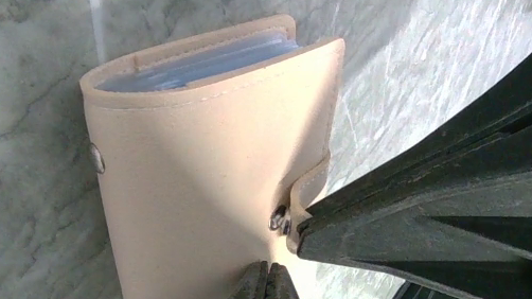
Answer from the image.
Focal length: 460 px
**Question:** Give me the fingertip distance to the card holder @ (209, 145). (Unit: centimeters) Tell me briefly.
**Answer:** approx 5.8 centimetres

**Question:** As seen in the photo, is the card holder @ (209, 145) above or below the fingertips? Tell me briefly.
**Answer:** The card holder @ (209, 145) appears above the fingertips in the photo.

